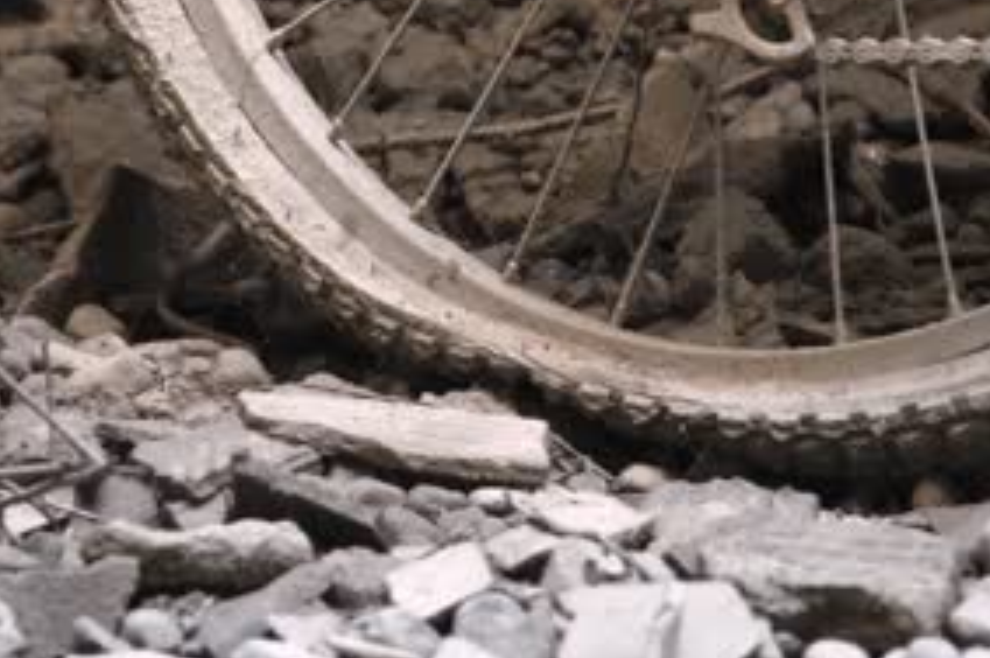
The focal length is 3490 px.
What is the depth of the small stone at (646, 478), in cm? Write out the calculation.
Endpoints: (616, 478), (670, 478)
Physical size ≈ 3.8 cm
Apparent size = 670 - 616 = 54 px
Depth = focal length × physical size / apparent size = 3490 × 3.8 / 54 = 245.6 cm
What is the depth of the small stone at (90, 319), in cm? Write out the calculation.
Endpoints: (63, 328), (124, 323)
Physical size ≈ 4.8 cm
Apparent size = √((124 - 63)² + (328 - 323)²) = 61 px
Depth = focal length × physical size / apparent size = 3490 × 4.8 / 61 = 274.6 cm
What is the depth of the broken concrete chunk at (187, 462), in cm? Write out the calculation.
Endpoints: (132, 460), (244, 444)
Physical size ≈ 7.4 cm
Apparent size = √((244 - 132)² + (460 - 444)²) = 113 px
Depth = focal length × physical size / apparent size = 3490 × 7.4 / 113 = 228.5 cm
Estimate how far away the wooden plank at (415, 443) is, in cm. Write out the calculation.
Endpoints: (242, 413), (552, 457)
Physical size ≈ 21.3 cm
Apparent size = √((552 - 242)² + (457 - 413)²) = 313 px
Depth = focal length × physical size / apparent size = 3490 × 21.3 / 313 = 237.5 cm
